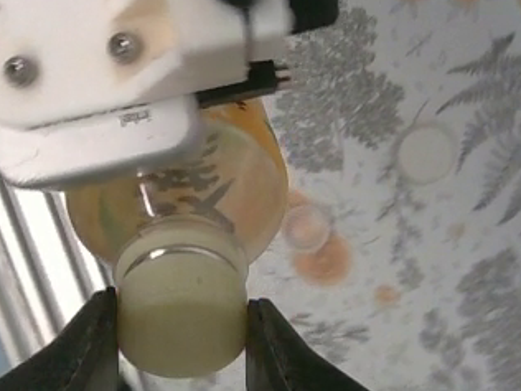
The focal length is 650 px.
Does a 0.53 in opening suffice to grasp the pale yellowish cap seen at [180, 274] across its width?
No.

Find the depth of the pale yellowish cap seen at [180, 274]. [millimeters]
About 137 mm.

